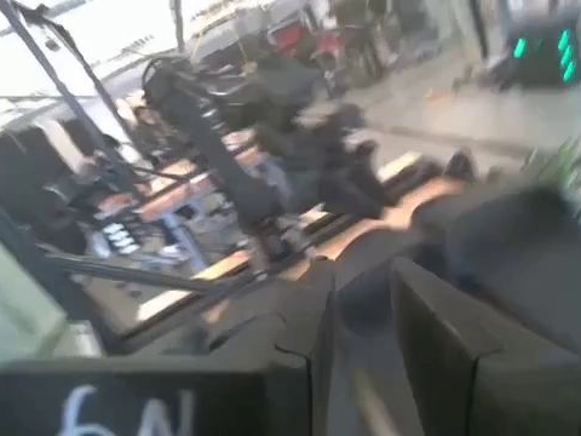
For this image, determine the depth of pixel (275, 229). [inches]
The camera is 30.3 in from pixel (275, 229).
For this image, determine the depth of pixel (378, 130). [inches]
The camera is 152.2 in from pixel (378, 130).
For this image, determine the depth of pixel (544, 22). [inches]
The camera is 106.1 in from pixel (544, 22).
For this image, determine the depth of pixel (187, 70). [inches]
The camera is 26.2 in from pixel (187, 70).
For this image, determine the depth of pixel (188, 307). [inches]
The camera is 31.9 in from pixel (188, 307).
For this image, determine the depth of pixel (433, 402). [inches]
The camera is 2.7 in from pixel (433, 402).
